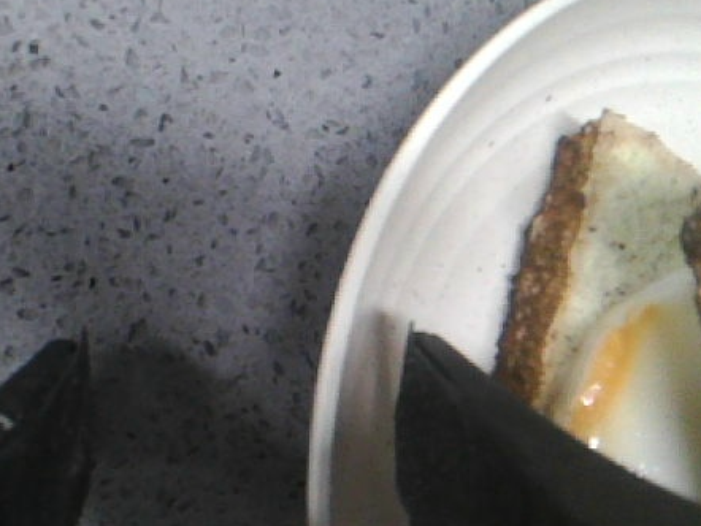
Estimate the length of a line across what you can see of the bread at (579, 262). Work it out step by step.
Real size ≈ 2.2 cm
Endpoints: (523, 242), (644, 286)
Size in the image = √((644 - 523)² + (286 - 242)²) = 129 px
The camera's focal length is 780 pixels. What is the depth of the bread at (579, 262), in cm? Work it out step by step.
Distance = focal length × real size / size in the image = 780 × 2.2 / 129 = 13.3 cm
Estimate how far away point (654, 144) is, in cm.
14.4
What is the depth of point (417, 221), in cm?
13.9
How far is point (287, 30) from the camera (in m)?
0.149
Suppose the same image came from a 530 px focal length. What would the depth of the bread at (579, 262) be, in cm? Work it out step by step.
Distance = focal length × real size / size in the image = 530 × 2.2 / 129 = 9.0 cm
